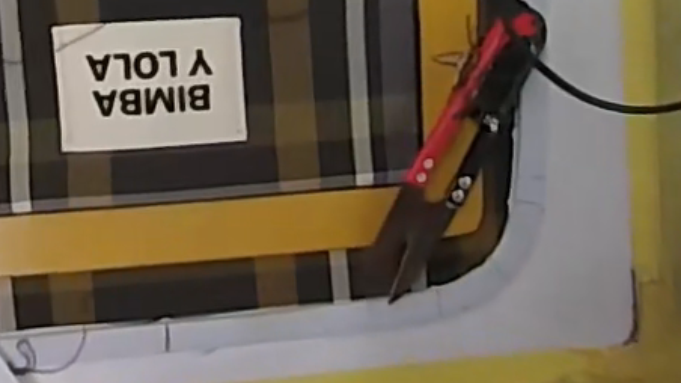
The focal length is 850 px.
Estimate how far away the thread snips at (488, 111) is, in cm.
28.5
